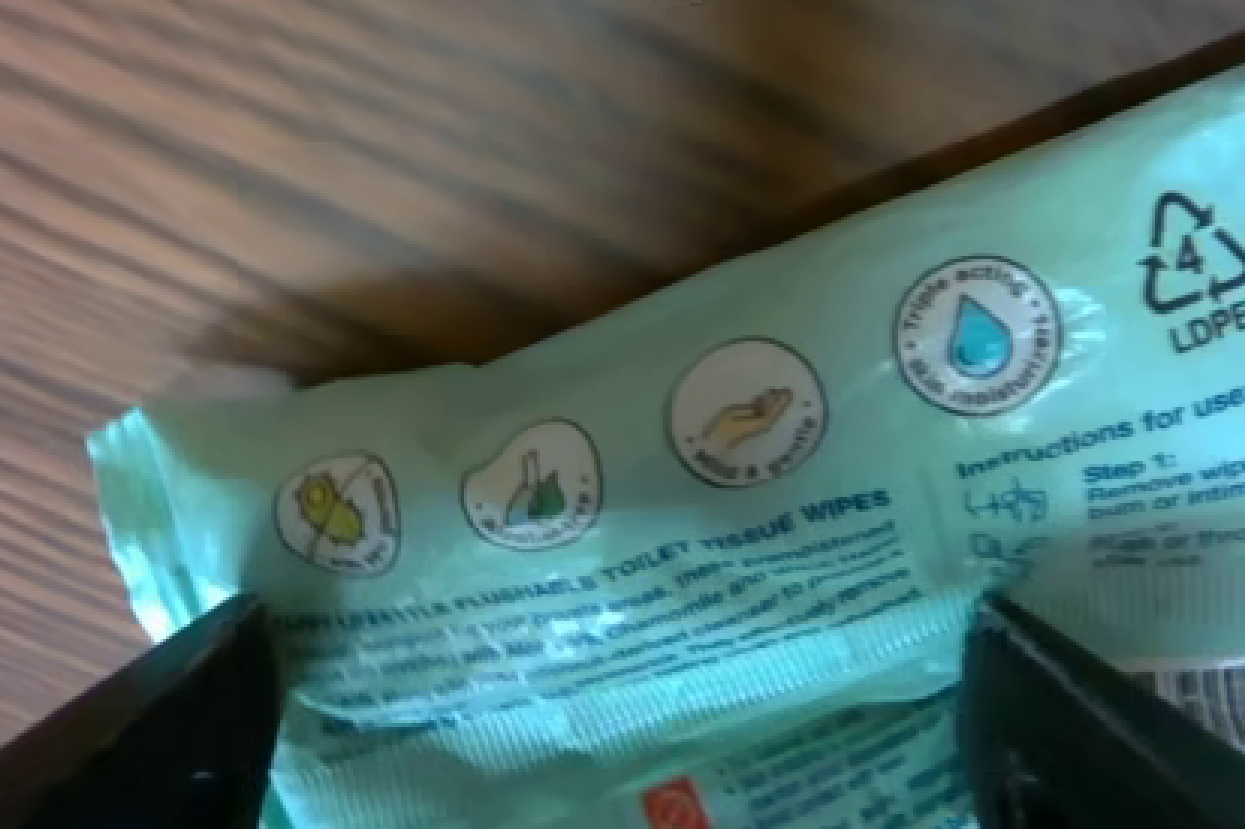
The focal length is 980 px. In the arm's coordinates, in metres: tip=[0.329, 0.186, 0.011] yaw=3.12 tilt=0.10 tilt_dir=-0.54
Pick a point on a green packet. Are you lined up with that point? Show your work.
Green packet: at (619, 553)
Going straight down, the gripper lands at: (613, 652)
Error right in the picture ~ 0.000 m
Error up in the picture ~ 0.011 m
Picture right, in the arm's axes = (cos(yaw), sin(yaw)) = (cos(3.12), sin(3.12)) = (-1.000, 0.022)
Picture up, in the arm's axes = (-sin(yaw), cos(yaw)) = (-0.022, -1.000)
Move = error right * picture right + error up * picture up = 0.000 * (-1.000, 0.022) + 0.011 * (-0.022, -1.000) = (0.000, -0.011) m
New position = tip + move = (0.329, 0.186) + (0.000, -0.011) = (0.329, 0.175) m
Distance to move = sqrt(0.000**2 + (-0.011)**2) = 0.011 m
Lined up (within 0.02 m)? 0.011 < 0.02, so yes
